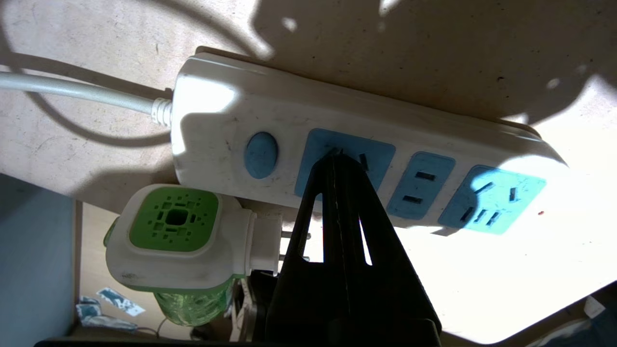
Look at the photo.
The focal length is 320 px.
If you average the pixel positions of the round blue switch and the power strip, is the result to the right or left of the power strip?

left

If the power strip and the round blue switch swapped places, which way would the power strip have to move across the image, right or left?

left

